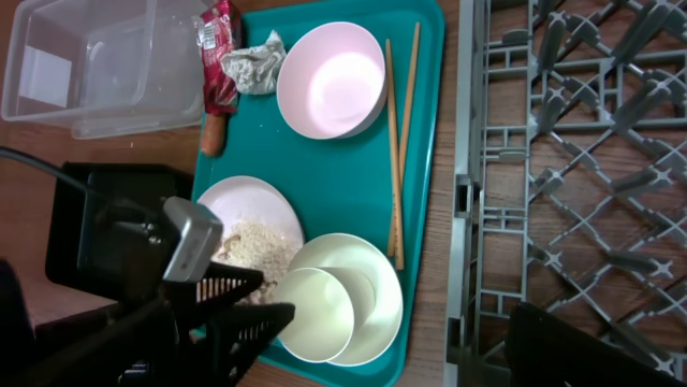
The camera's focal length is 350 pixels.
side-to-side offset of the white bowl near x=337, y=251 from fingertips
Use a full sentence.
Relative to the jaws, the side-to-side position of the white bowl near x=337, y=251 is 0.4 centimetres left.
side-to-side offset of the teal tray near x=330, y=175 from fingertips
Use a full sentence.
Relative to the jaws, the side-to-side position of the teal tray near x=330, y=175 is 1.3 centimetres left.
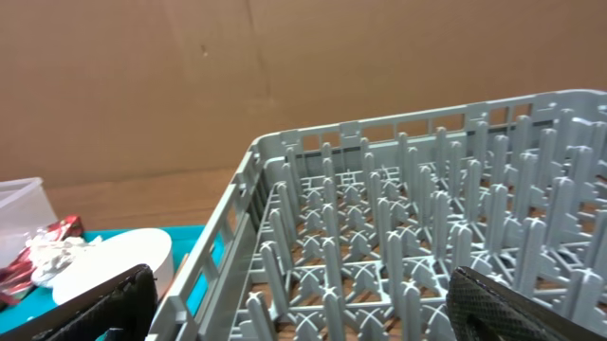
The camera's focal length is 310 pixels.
side-to-side offset of the teal tray near x=36, y=304 from fingertips
Use a full sentence.
Relative to the jaws, the side-to-side position of the teal tray near x=36, y=304 is 32.2 centimetres left.
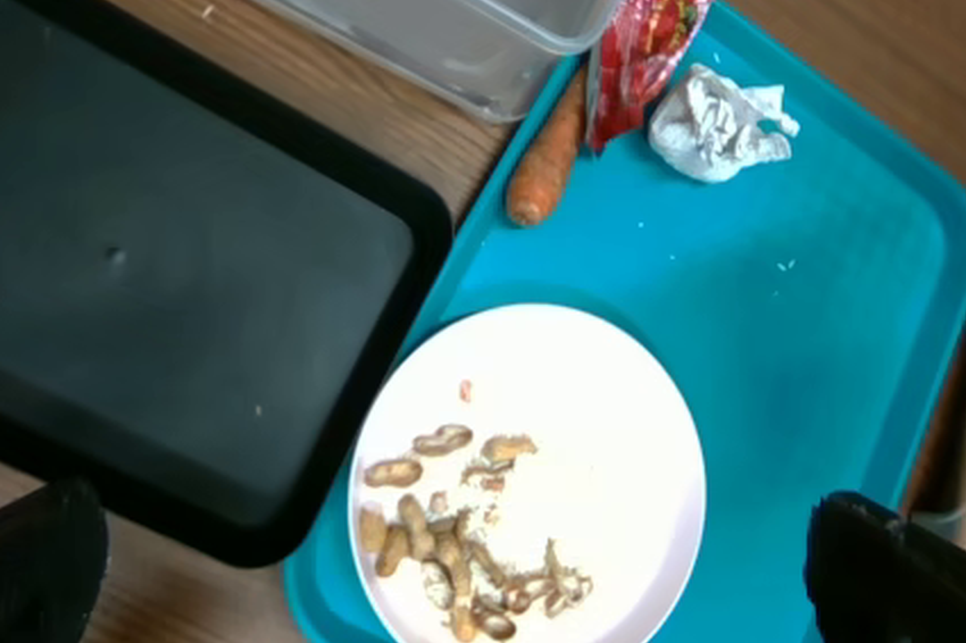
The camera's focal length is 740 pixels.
side-to-side offset of the red snack wrapper near x=646, y=39 from fingertips
Use a full sentence.
Relative to the jaws, the side-to-side position of the red snack wrapper near x=646, y=39 is 10.3 centimetres right.
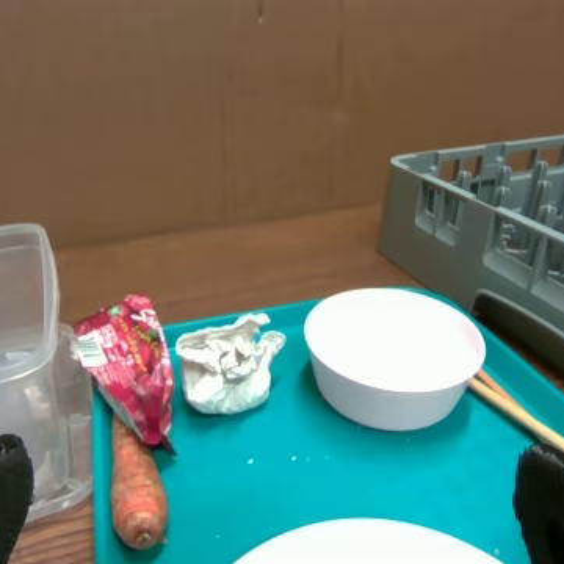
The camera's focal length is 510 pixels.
side-to-side offset of the teal tray near x=279, y=469 from fingertips
Use a full sentence.
Relative to the jaws, the side-to-side position of the teal tray near x=279, y=469 is 0.3 centimetres right.
